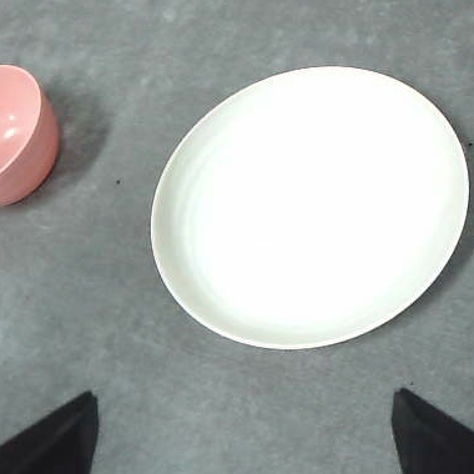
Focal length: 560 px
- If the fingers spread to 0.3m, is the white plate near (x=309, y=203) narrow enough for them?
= Yes.
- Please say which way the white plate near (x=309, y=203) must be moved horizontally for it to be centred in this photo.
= left
